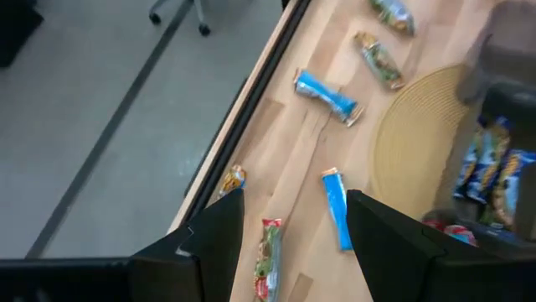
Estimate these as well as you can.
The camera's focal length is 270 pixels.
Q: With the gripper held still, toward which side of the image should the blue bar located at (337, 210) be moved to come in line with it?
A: left
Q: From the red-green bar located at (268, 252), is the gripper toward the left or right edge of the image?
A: right
